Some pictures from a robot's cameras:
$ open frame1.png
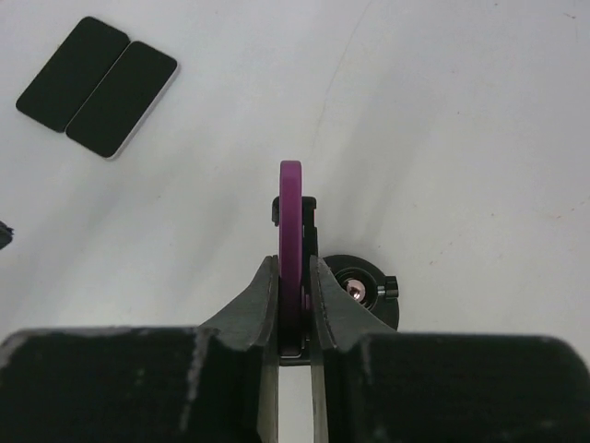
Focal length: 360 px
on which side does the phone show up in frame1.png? left
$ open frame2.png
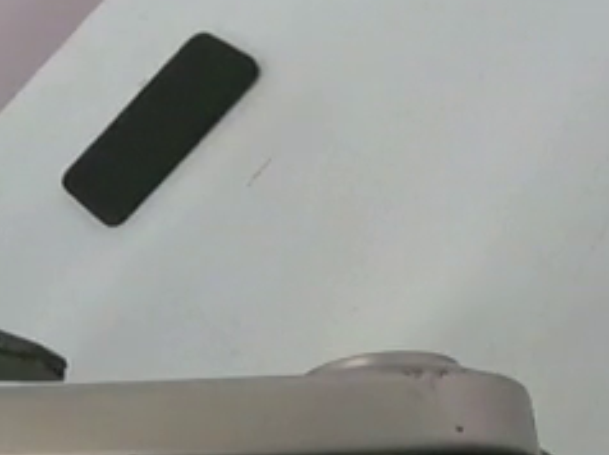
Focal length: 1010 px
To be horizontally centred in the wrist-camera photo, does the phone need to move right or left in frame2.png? right
